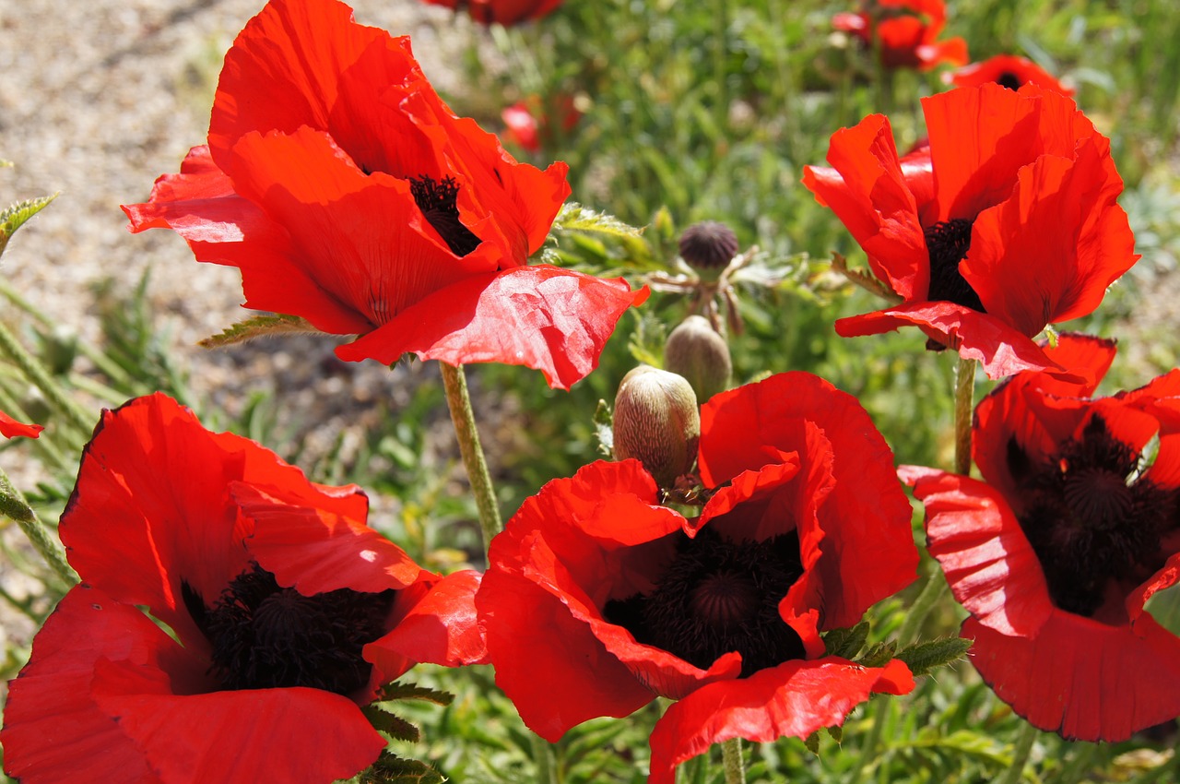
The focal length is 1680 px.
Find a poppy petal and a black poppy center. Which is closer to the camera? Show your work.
Poppy petal: at (509, 323), depth ≈ 43.2 cm
Black poppy center: at (289, 635), depth ≈ 48.4 cm
Compare the depths: 43.2 < 48.4
Closer to the camera: poppy petal
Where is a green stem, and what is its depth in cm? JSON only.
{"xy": [472, 450], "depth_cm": 50.4}
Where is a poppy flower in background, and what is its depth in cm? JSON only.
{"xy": [983, 221], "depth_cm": 46.4}
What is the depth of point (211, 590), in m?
0.511
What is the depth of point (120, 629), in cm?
45.7
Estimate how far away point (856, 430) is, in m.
0.452
